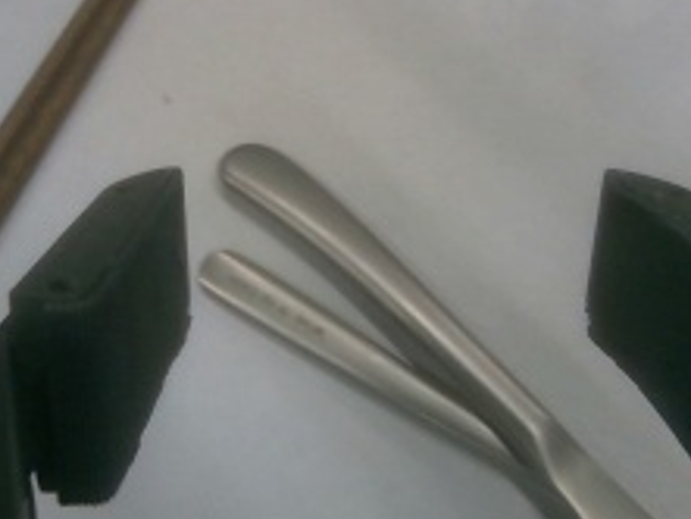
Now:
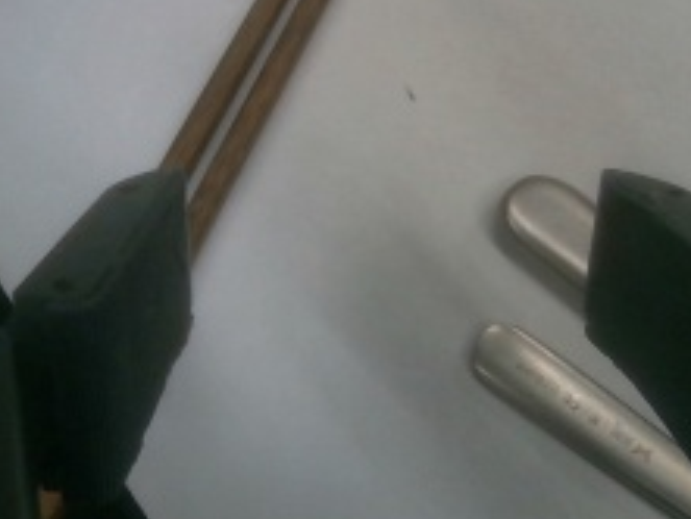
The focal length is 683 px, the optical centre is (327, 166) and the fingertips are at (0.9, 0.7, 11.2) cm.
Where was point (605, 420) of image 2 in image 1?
[291, 310]
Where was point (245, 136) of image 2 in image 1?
[41, 137]
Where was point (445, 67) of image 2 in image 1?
[193, 78]
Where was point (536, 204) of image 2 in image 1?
[249, 163]
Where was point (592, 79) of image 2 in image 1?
[299, 77]
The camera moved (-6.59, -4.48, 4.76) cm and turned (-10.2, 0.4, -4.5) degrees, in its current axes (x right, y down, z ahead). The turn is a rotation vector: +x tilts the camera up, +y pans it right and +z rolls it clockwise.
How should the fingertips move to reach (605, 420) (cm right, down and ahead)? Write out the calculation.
Match in image 1: (291, 310)
Lens distortion: small
With the camera's turn undone = (291, 310) rotated by (10.2, -0.4, 4.5) degrees = (281, 183)
Parallax in x = 281 − 605 = -324 px
Pixels from centre = 281 − 327 = -46 px
Depth = (focal length × move right − pixels from centre × move ahead) ÷ parallax = (683 × (-6.59) − (-46) × 4.76) ÷ (-324) = (-4500.97 − (-218.96)) ÷ (-324) = -4282.01 ÷ (-324) = 13.2 cm
Right of the camera = (x − centre x) × depth ÷ focal length = (605 − 327) × 13.2 ÷ 683 = 5.4 cm
Down from the camera = (y − centre y) × depth ÷ focal length = (420 − 166) × 13.2 ÷ 683 = 4.9 cm
From the fingertips = (right, down, depth) − fingertips = (5.4, 4.9, 13.2) − (0.9, 0.7, 11.2) = (4.5, 4.2, 2.0) cm
Would closing now pinch that exact spot? no
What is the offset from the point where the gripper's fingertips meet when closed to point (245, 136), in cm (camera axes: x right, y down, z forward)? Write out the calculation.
Match in image 1: (41, 137)
Lens distortion: small
With the camera's turn undone = (41, 137) rotated by (10.2, -0.4, 4.5) degrees = (36, -11)
Parallax in x = 36 − 245 = -209 px
Pixels from centre = 36 − 327 = -291 px
Depth = (focal length × move right − pixels from centre × move ahead) ÷ parallax = (683 × (-6.59) − (-291) × 4.76) ÷ (-209) = (-4500.97 − (-1385.16)) ÷ (-209) = -3115.81 ÷ (-209) = 14.9 cm
Right of the camera = (x − centre x) × depth ÷ focal length = (245 − 327) × 14.9 ÷ 683 = -1.8 cm
Down from the camera = (y − centre y) × depth ÷ focal length = (136 − 166) × 14.9 ÷ 683 = -0.7 cm
From the fingertips = (right, down, depth) − fingertips = (-1.8, -0.7, 14.9) − (0.9, 0.7, 11.2) = (-2.7, -1.4, 3.7) cm
Would closing now pinch that exact spot? no
